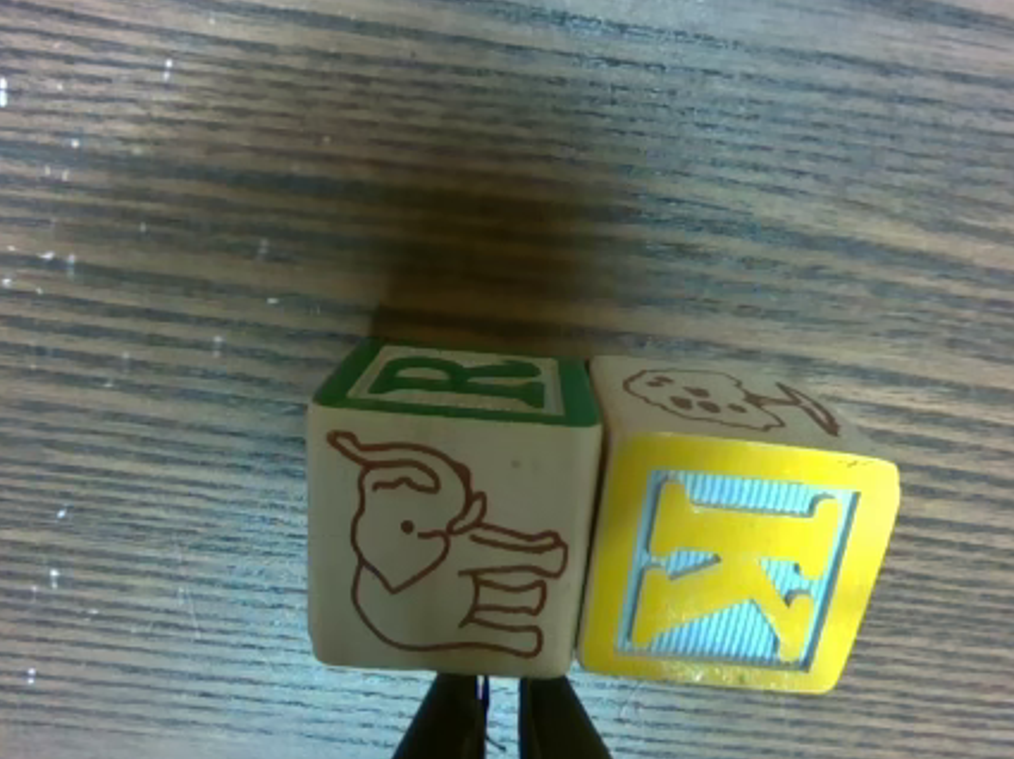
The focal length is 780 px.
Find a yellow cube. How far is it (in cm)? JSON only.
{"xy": [752, 490], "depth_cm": 8.0}
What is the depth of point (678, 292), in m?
0.103
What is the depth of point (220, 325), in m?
0.104
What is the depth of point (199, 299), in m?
0.102
